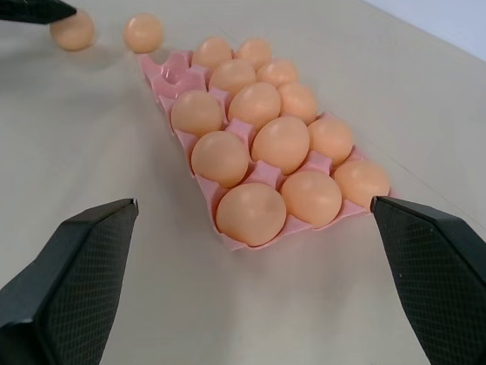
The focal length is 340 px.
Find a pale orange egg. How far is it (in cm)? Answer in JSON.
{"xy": [250, 214], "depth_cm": 20.3}
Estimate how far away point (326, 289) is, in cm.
22.0
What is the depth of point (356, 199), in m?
0.232
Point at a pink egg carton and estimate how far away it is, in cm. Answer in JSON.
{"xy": [169, 79], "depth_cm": 32.1}
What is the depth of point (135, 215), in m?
0.104
